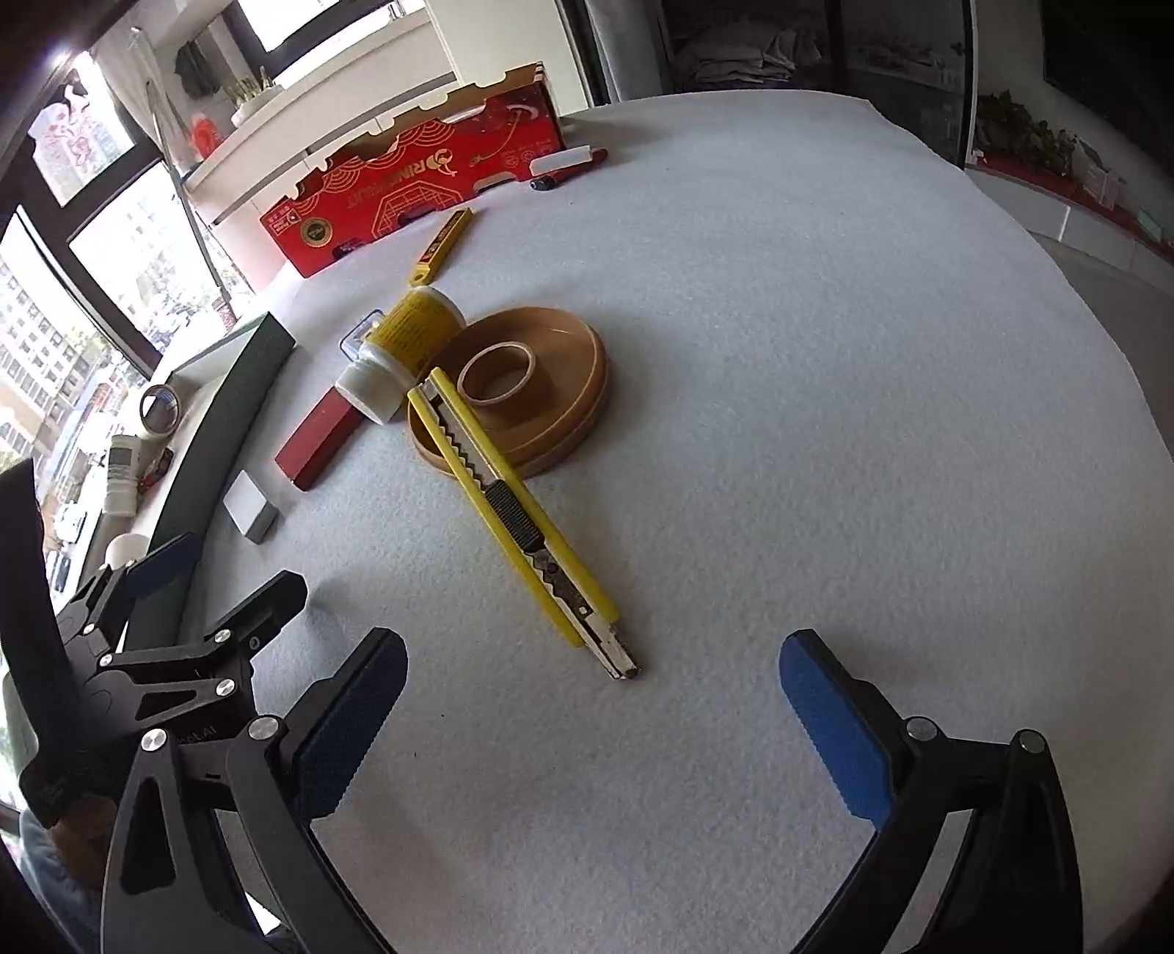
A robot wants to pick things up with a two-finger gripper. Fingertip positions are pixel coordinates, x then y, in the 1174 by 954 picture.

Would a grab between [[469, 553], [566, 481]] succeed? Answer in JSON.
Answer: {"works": true}

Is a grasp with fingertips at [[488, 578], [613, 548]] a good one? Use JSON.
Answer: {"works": true}

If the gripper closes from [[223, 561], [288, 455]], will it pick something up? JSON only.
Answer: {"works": false, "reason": "blocked"}

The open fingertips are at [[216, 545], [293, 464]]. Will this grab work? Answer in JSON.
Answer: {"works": false, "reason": "blocked"}

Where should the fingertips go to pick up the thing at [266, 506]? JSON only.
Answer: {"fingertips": [[226, 549], [277, 460]]}

